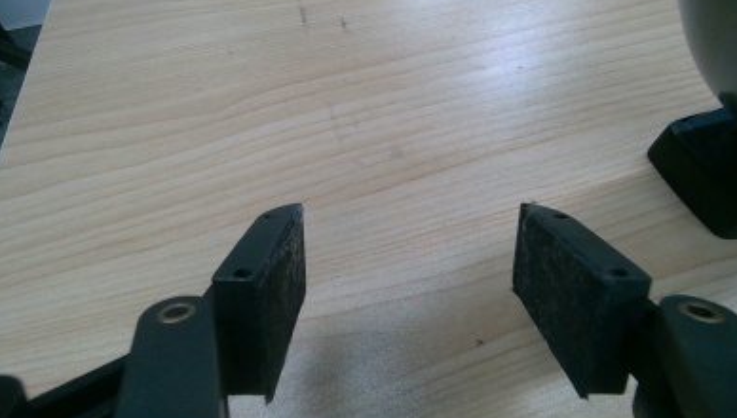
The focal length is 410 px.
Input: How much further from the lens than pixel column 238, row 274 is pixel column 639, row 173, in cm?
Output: 8.7cm
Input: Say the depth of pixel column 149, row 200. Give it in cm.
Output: 16.4cm
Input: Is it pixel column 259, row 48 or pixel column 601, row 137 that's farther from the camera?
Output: pixel column 259, row 48
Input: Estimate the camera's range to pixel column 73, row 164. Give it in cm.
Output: 17.8cm
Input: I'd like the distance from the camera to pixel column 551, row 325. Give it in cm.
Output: 8.8cm
